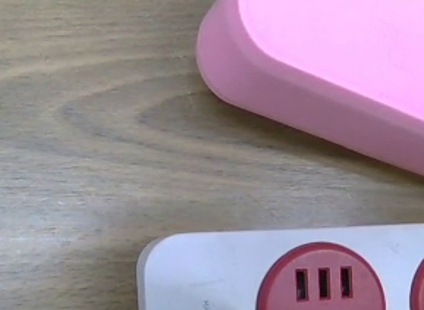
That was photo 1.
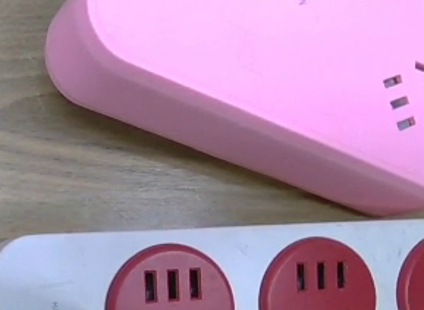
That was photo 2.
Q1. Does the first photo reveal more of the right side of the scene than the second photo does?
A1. No

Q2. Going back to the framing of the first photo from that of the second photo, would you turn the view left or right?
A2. Left

